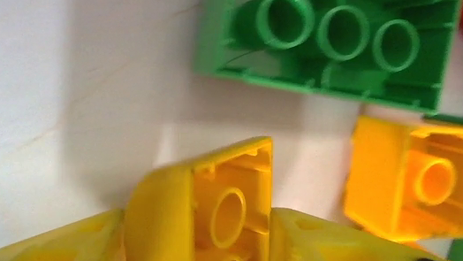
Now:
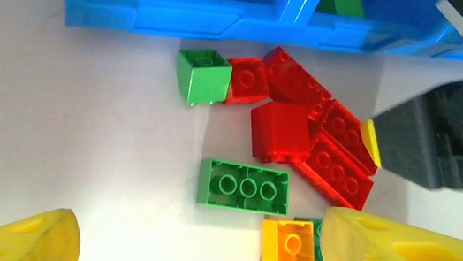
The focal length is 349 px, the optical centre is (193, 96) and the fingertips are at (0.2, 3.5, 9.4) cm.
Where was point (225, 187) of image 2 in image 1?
[276, 27]
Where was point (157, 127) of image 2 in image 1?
out of view
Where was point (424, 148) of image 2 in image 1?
out of view
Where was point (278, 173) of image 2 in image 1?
out of view
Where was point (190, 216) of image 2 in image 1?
[173, 101]
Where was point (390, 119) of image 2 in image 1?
out of view
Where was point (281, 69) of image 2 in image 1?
out of view
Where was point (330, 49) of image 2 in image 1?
out of view
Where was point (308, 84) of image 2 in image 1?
out of view
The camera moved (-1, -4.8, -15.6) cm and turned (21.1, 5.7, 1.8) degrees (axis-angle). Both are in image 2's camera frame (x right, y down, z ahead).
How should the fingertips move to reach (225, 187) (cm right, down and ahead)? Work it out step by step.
Same point in image 1: (276, 27)
Lens distortion: small
With the camera's turn undone = (276, 27) rotated by (-21.1, -5.7, -1.8) degrees = (239, 155)
Parallax in y = 155 - 187 = -32 px
Pixels from centre = 155 - 96 = 59 px
Depth = (focal length * move down - pixels from centre * move ahead) / parallax = (349 * (-4.8) - 59 * (-15.6)) / (-32) = (-1675.2 - (-920.4)) / (-32) = -754.8 / (-32) = 23.6 cm
Right of the camera = (x - centre x) * depth / focal length = (225 - 193) * 23.6 / 349 = 2.2 cm
Down from the camera = (y - centre y) * depth / focal length = (187 - 96) * 23.6 / 349 = 6.2 cm
Offset = (right, down, depth) - fingertips = (2.2, 6.2, 23.6) - (0.2, 3.5, 9.4) = (2.0, 2.7, 14.2) cm
Would closing now pinch that exact spot? no
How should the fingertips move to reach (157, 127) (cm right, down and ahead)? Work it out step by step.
Same point in image 1: out of view, so can't triangulate
Depth ~ 25.1 cm
Right of the camera = (x - centre x) * depth / focal length = (157 - 193) * 25.1 / 349 = -2.6 cm
Down from the camera = (y - centre y) * depth / focal length = (127 - 96) * 25.1 / 349 = 2.2 cm
Offset = (right, down, depth) - fingertips = (-2.6, 2.2, 25.1) - (0.2, 3.5, 9.4) = (-2.8, -1.3, 15.7) cm
Would closing now pinch that exact spot? no
